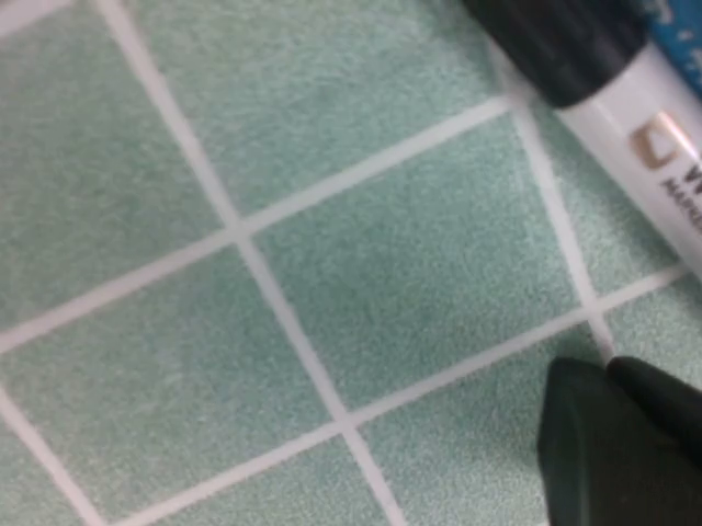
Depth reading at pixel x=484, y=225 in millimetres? About 109 millimetres.
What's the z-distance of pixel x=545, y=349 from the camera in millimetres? About 117 millimetres.
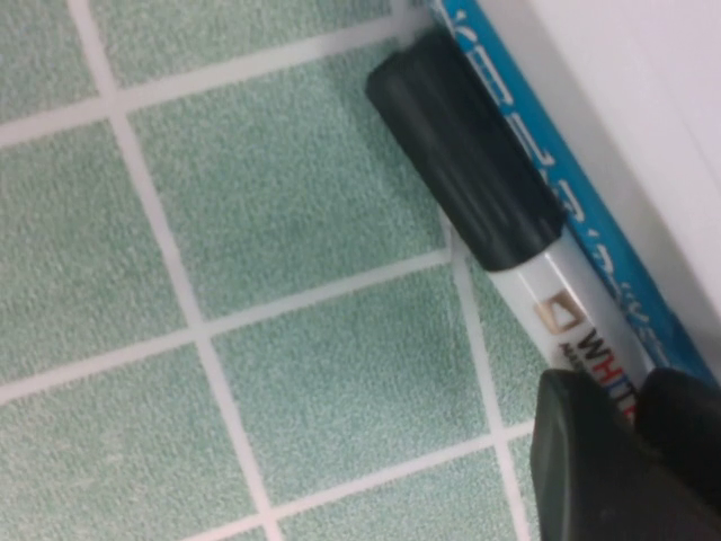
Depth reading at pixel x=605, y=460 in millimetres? About 82 millimetres.
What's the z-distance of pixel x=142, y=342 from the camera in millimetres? About 119 millimetres.
